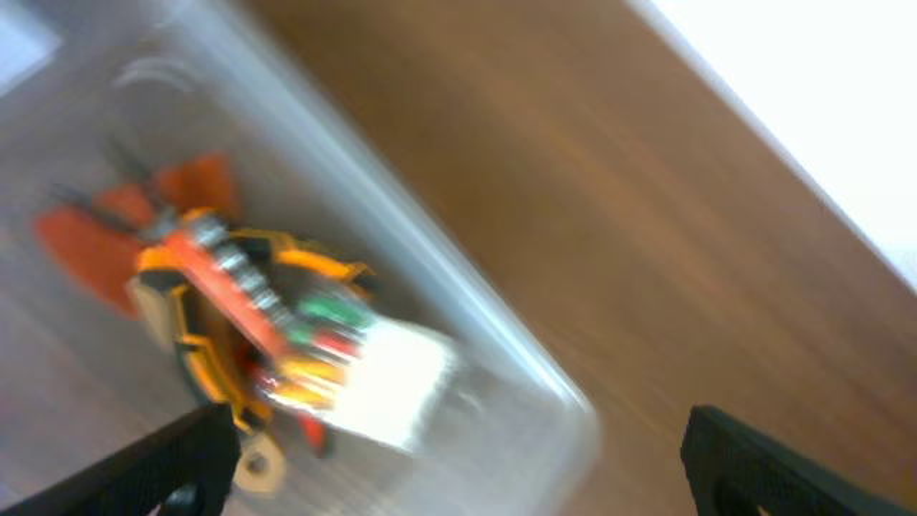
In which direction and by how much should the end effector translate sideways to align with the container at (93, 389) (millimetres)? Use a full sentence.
To be in line with the container, the fingertips should slide 194 millimetres to the left.
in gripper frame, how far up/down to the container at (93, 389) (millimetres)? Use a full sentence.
The up/down move of the end effector in its own frame that lines it up with the container at (93, 389) is 96 millimetres down.
